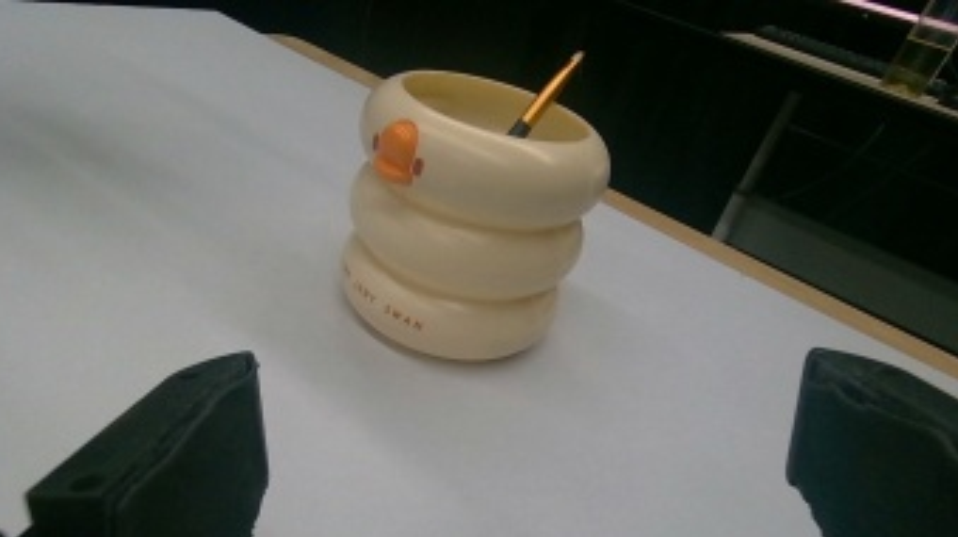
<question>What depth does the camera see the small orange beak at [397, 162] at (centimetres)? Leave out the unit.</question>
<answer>21.7</answer>
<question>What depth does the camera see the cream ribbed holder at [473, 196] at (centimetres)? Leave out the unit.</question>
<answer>21.8</answer>
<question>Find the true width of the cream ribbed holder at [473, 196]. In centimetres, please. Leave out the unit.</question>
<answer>9.6</answer>
